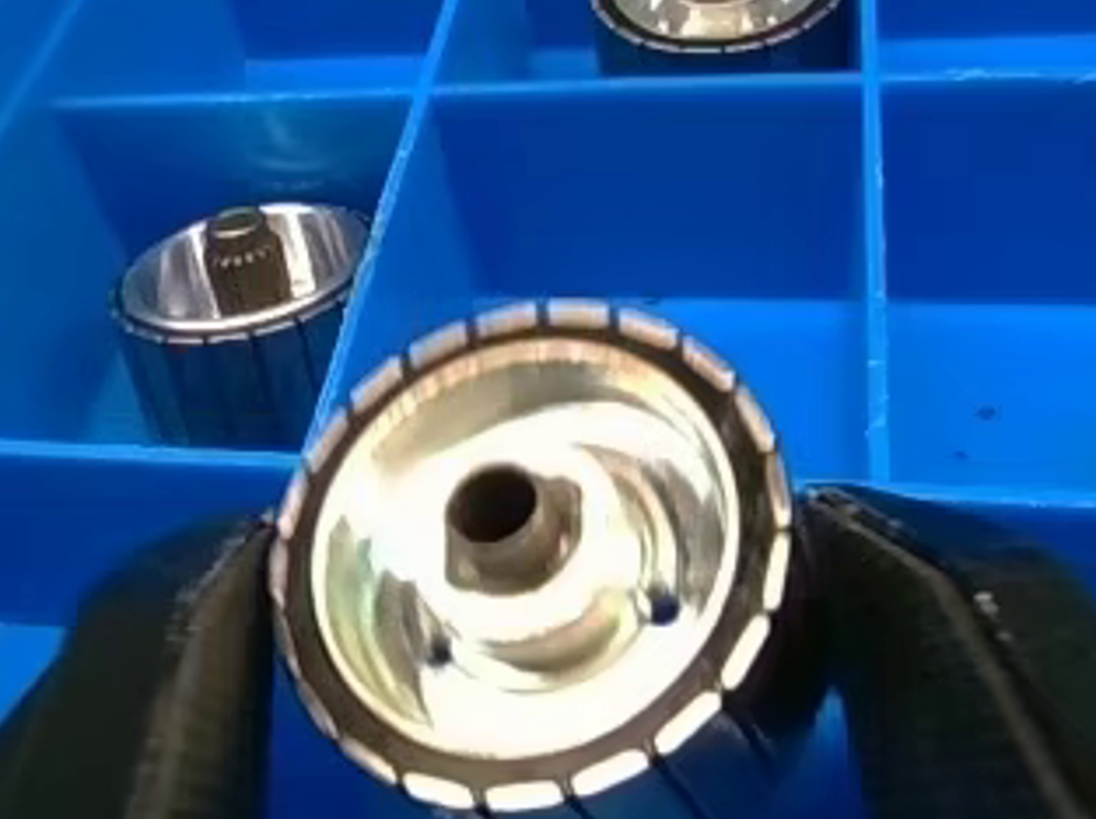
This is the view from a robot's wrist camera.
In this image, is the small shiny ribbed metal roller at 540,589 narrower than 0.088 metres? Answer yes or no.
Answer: Yes.
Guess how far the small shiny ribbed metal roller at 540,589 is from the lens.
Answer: 0.098 metres.
